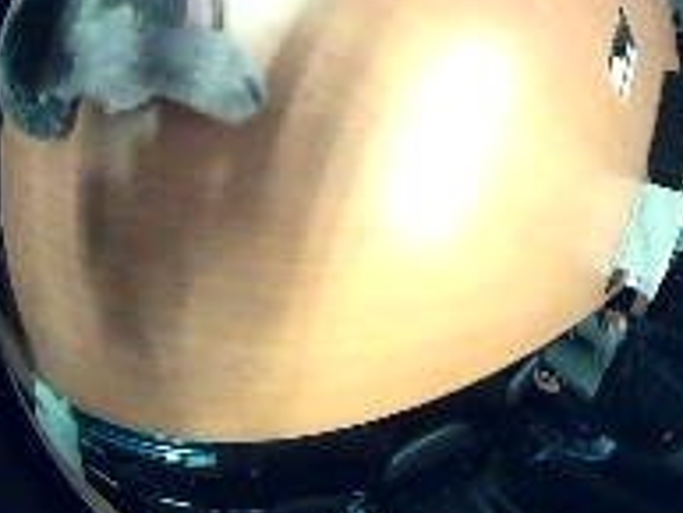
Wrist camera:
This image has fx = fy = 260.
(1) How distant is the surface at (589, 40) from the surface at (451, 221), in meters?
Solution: 0.355 m.
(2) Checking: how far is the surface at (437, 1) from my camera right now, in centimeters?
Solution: 13.3 cm.
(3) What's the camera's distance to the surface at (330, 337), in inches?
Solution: 10.2 in.
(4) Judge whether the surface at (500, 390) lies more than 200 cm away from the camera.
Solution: No.
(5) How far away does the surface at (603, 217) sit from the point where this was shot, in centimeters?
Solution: 41.2 cm.
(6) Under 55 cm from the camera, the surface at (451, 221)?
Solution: Yes.
